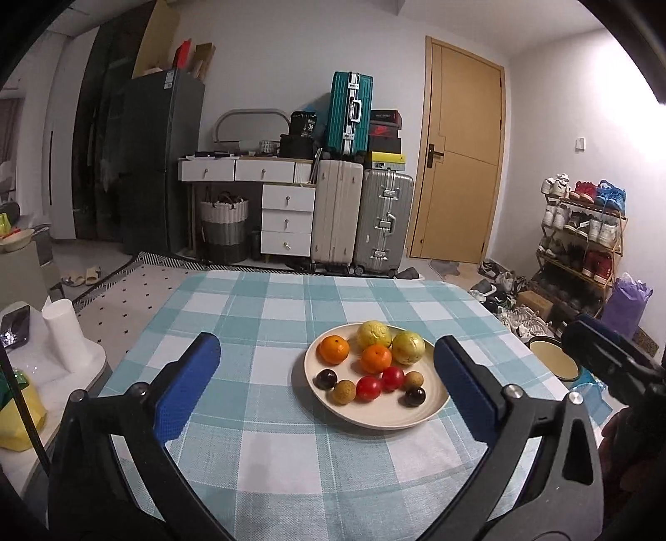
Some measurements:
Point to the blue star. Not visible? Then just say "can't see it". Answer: can't see it
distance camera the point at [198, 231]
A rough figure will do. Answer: 2.1 meters
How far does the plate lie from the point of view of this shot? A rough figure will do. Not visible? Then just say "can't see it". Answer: 0.3 meters
